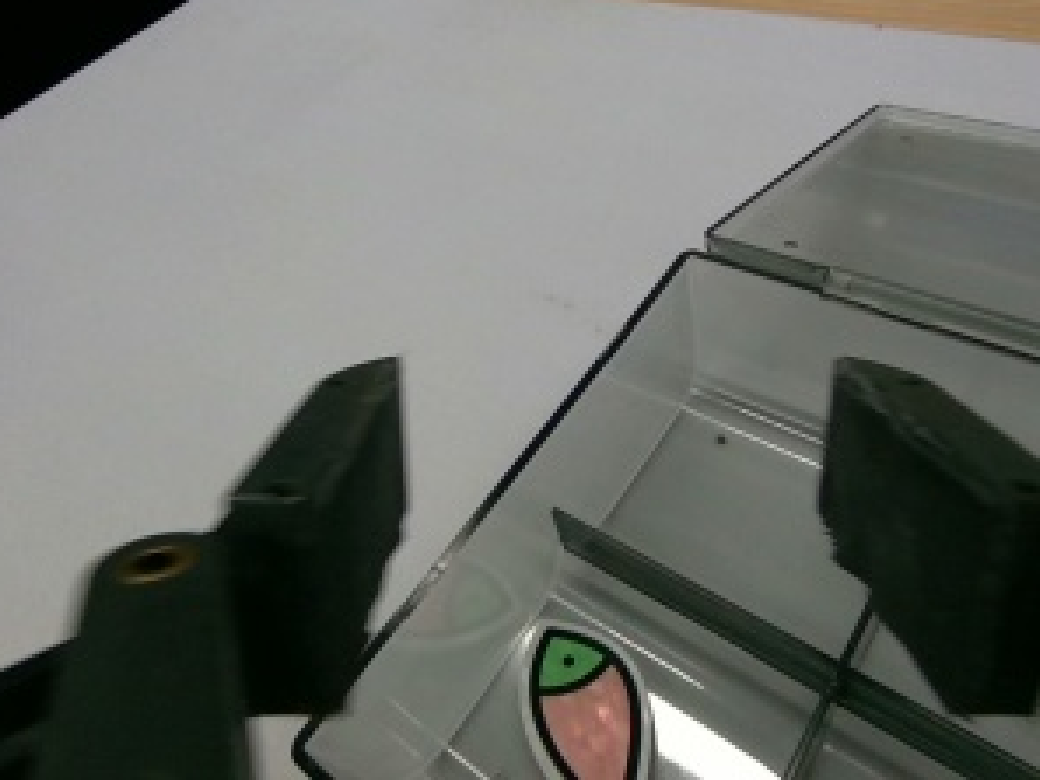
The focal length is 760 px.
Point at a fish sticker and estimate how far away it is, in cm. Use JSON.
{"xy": [590, 718], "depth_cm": 14.3}
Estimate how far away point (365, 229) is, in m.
0.275
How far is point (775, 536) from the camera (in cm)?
16.6
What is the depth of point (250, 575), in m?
0.068
